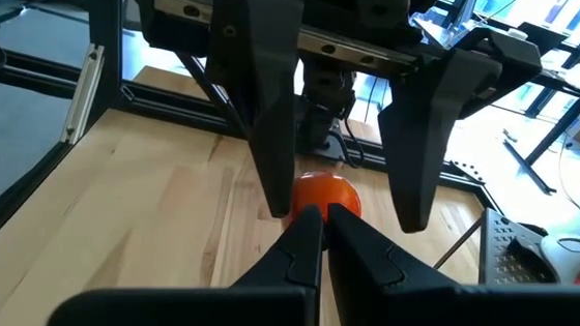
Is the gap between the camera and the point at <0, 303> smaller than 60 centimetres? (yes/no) yes
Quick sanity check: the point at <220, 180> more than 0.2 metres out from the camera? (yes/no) yes
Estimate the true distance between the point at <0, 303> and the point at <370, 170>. Between the point at <0, 303> and the point at <370, 170>, the distance is 55.0 centimetres.
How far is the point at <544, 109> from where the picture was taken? The point at <544, 109> appears at a camera distance of 383.2 centimetres.
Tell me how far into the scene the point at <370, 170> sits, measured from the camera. The point at <370, 170> is at a depth of 64.8 centimetres.
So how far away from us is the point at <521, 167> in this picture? The point at <521, 167> sits 288.9 centimetres from the camera.
